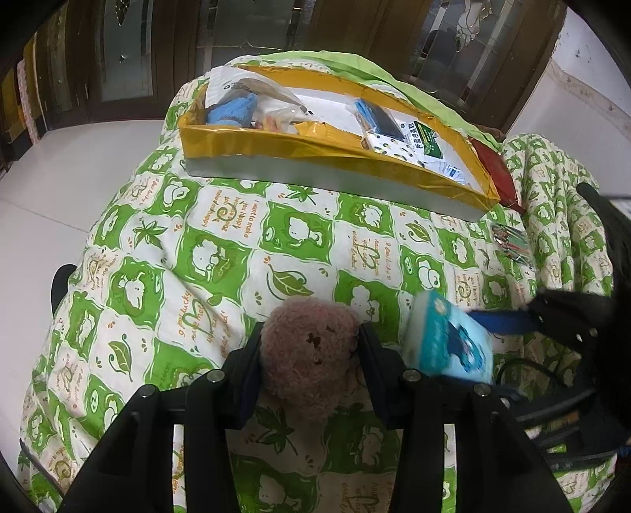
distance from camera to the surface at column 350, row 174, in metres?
Depth: 0.168 metres.
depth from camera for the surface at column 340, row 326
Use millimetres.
105 millimetres or so.
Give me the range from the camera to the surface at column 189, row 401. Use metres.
Somewhere near 0.061 metres.
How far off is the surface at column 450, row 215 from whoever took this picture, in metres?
Approximately 0.215 metres.
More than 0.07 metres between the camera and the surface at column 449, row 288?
yep
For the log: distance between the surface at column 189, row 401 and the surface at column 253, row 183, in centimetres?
Around 14.9 centimetres, point to point.
